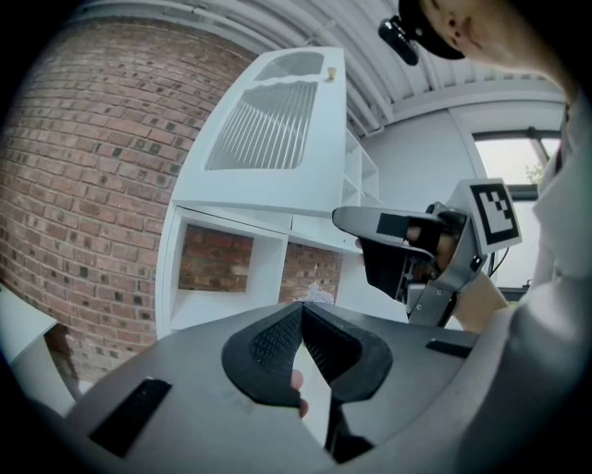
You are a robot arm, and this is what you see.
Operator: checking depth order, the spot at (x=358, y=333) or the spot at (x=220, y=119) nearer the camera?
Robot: Pretty sure it's the spot at (x=358, y=333).
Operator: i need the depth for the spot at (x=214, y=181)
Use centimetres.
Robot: 19.3 cm or so.
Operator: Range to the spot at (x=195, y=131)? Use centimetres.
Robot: Depth: 43.9 cm.
